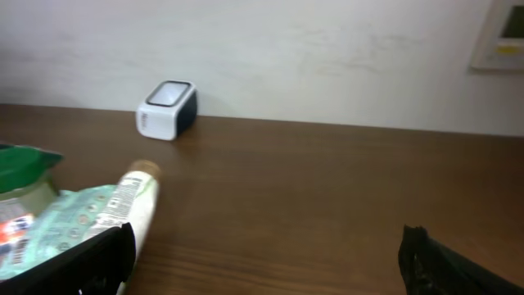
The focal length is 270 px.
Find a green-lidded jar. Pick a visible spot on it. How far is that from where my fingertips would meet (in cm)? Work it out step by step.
Where the fingertips would meet: pixel (259, 244), depth ~ 9.5 cm
Green-lidded jar: pixel (28, 191), depth ~ 30.7 cm
Ahead = object depth - fingertip depth = 30.7 - 9.5 = 21.2 cm
Right of the fingertips ~ -27.0 cm
Down from the fingertips ~ 1.7 cm
Straight-line distance = sqrt(ahead**2 + right**2 + down**2) = sqrt(21.2**2 + (-27.0)**2 + 1.7**2) = 34.4 cm
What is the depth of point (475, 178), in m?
0.43
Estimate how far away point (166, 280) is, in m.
0.27
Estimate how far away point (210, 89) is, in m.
0.62
